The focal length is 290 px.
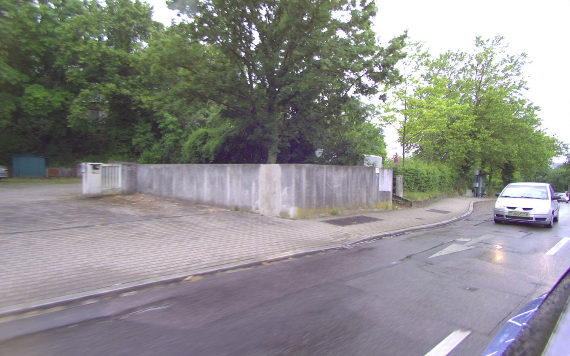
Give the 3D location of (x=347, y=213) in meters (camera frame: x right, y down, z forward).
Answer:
(2.45, 1.38, 10.98)

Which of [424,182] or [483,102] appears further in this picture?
[483,102]

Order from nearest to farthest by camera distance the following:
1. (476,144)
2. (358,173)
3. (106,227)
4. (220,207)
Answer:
1. (106,227)
2. (220,207)
3. (358,173)
4. (476,144)

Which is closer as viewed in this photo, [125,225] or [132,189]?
[125,225]

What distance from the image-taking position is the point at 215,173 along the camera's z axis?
1059 centimetres

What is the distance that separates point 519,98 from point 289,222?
27.9m

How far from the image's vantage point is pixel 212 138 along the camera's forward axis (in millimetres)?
19502

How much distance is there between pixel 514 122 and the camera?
2722cm

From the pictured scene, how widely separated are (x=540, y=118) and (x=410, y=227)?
88.0 ft

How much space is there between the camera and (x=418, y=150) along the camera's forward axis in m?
34.7

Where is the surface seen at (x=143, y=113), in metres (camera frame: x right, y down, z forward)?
(-13.92, -5.96, 29.76)

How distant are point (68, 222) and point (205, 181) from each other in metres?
4.40

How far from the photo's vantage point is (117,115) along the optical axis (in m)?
25.5

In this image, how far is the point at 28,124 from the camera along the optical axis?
33.0 meters

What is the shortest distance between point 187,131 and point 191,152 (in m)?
4.28

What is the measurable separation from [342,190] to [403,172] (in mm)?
6843

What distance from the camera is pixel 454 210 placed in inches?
537

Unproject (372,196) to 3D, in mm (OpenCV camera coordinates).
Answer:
(3775, 884, 12219)

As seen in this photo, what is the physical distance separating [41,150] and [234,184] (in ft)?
99.7

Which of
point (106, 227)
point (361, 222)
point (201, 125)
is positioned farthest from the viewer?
point (201, 125)

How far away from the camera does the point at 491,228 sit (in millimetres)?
9591

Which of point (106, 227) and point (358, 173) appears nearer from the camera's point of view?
point (106, 227)

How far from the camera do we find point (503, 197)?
1117 centimetres
